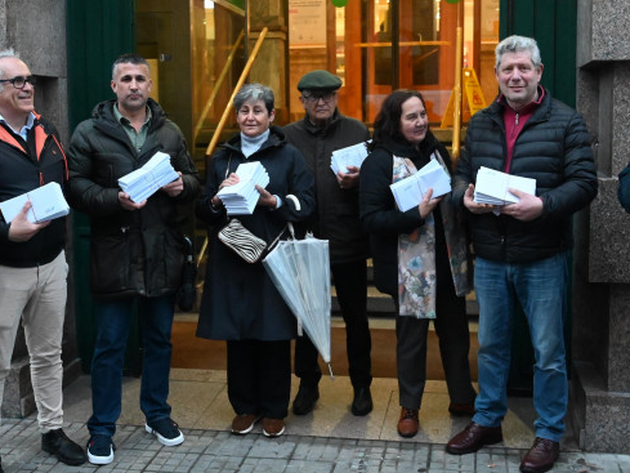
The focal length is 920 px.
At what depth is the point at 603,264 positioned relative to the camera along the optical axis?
4842 millimetres

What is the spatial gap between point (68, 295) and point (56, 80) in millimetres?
1415

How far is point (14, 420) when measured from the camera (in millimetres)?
5483

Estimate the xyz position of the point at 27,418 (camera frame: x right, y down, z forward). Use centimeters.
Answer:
(-172, 109, 553)

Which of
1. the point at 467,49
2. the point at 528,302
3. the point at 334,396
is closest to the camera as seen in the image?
the point at 528,302

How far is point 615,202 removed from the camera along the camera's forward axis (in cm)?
480

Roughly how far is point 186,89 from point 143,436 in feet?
15.7

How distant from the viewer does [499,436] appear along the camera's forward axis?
4.98 meters

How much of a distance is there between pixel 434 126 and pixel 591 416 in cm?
805

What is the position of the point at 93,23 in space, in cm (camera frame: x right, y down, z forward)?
(-145, -139, 595)

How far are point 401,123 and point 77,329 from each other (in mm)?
2715

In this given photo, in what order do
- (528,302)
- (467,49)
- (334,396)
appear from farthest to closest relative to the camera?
(467,49) > (334,396) > (528,302)

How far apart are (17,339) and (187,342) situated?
183cm

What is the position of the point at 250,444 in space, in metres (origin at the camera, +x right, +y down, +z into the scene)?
(-0.35, 1.14, 5.10)

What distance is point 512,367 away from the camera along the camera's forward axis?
5737 millimetres

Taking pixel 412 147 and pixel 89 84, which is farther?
pixel 89 84

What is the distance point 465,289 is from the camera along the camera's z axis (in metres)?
5.06

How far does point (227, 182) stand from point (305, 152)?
0.81m

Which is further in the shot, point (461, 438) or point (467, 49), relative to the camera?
point (467, 49)

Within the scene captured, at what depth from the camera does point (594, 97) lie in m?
5.23

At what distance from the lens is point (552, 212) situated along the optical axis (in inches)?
173

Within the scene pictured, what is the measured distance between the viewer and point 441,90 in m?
13.5

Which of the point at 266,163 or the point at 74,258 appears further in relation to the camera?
the point at 74,258
